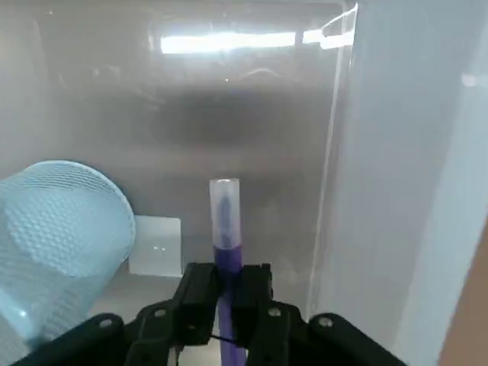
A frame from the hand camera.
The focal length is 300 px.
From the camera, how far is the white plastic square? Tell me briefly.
I'd estimate 7.8 in.
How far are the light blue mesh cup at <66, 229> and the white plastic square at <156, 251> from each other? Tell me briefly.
My estimate is 2.8 in.
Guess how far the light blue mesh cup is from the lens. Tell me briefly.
Looks like 5.3 in.
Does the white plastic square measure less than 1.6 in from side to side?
yep
